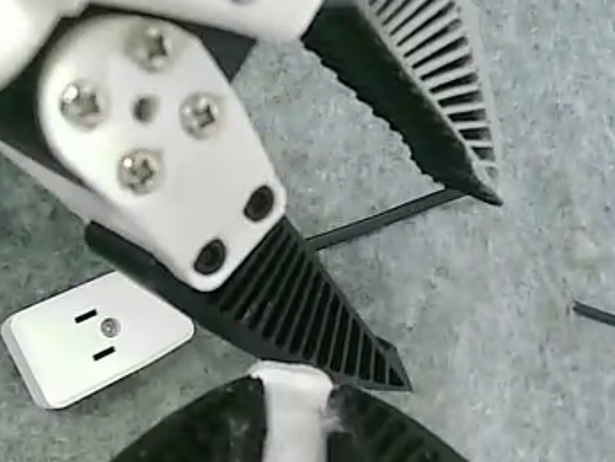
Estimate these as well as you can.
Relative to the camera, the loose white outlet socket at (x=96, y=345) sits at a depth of 232 mm.
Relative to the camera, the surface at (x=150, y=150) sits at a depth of 101 mm.
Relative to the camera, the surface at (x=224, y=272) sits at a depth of 118 mm.
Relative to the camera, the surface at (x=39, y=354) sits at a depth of 225 mm.
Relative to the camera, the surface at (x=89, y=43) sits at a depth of 92 mm.
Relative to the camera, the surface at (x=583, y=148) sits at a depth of 356 mm.
